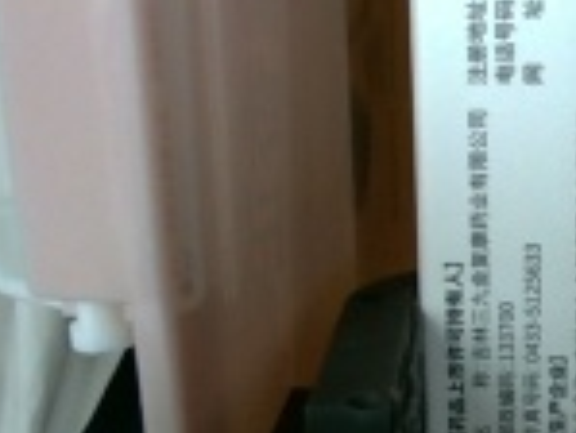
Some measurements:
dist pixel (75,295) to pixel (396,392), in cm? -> 2.9 cm
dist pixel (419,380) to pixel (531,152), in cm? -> 2.7 cm
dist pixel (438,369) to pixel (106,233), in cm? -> 4.0 cm
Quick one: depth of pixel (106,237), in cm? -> 6.5 cm
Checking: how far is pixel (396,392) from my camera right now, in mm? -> 77 mm
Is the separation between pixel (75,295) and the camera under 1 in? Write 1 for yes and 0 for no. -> 0
